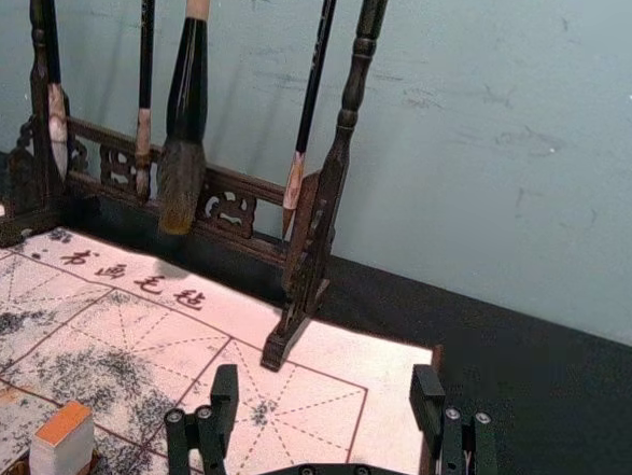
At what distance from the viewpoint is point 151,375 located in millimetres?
256

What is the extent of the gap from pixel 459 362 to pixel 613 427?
107 mm

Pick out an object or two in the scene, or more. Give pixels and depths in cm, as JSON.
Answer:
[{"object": "block", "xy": [64, 455], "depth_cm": 15.7}]

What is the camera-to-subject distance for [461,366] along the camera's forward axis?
1.047 ft

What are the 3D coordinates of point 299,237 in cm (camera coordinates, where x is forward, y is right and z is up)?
(28.8, -1.1, 0.0)

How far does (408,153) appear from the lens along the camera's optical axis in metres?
0.385

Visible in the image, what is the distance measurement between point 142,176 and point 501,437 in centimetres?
30.4

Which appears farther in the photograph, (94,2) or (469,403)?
(94,2)

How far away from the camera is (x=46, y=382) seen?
0.777ft

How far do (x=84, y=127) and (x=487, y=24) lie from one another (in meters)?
0.326

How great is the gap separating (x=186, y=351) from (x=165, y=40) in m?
0.305

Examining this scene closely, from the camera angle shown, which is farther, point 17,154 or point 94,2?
point 94,2

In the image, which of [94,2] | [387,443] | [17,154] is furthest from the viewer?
[94,2]

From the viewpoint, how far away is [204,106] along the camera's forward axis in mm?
272

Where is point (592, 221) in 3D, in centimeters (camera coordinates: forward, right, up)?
(36.5, 23.6, 1.4)

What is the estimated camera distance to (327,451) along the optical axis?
0.768 feet

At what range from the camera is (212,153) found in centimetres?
43.5

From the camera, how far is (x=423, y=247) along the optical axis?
0.411 m
